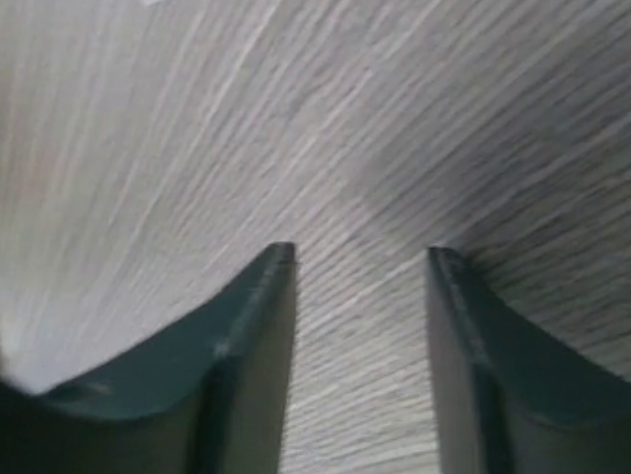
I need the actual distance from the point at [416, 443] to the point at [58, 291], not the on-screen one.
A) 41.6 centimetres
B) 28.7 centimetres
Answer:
B
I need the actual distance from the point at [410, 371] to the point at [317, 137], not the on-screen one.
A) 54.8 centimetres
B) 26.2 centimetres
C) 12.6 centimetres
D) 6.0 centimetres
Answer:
D
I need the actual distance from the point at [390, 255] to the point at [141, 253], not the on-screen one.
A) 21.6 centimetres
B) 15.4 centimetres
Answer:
B
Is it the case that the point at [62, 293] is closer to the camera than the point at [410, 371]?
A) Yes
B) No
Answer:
B
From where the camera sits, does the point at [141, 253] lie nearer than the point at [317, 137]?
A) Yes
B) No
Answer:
B
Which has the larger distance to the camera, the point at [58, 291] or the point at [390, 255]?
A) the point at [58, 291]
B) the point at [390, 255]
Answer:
A
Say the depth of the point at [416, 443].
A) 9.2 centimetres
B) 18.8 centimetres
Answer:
B
